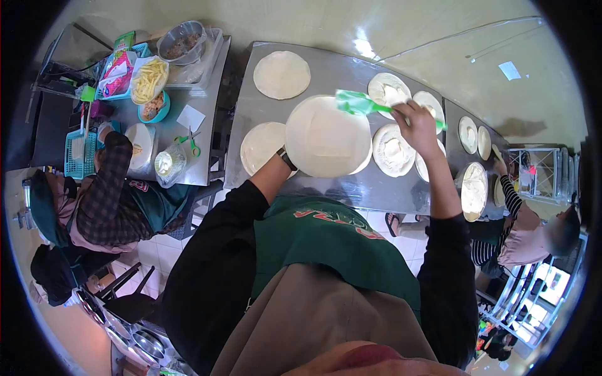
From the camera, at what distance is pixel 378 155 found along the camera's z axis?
66.3 centimetres

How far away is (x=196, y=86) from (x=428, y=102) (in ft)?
3.058

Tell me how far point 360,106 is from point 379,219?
118.5cm

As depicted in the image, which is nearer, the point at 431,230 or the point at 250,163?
the point at 431,230

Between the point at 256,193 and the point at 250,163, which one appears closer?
the point at 256,193

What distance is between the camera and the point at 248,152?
0.611 meters

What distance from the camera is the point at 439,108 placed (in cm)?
65.3

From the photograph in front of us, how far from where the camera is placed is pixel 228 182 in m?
0.635

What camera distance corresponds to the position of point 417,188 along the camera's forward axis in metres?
0.728

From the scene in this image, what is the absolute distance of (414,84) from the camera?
0.666 m

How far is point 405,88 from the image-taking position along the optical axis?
0.643 meters

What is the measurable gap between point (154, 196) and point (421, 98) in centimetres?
120.0

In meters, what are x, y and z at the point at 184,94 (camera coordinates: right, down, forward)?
(-0.419, -0.329, 0.541)

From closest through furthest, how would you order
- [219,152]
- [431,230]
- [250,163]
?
[431,230] → [250,163] → [219,152]

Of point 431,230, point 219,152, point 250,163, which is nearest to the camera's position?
point 431,230

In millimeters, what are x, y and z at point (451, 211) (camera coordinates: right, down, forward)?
(303, 52, 298)

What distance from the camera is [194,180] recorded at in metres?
0.575

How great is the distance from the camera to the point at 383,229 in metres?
1.420

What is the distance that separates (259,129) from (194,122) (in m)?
0.233

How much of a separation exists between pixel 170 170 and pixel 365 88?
75.1cm

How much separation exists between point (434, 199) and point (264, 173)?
369 mm

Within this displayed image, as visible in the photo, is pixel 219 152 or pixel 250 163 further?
pixel 219 152

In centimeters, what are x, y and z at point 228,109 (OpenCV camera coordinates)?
(-33.6, -35.5, 79.9)
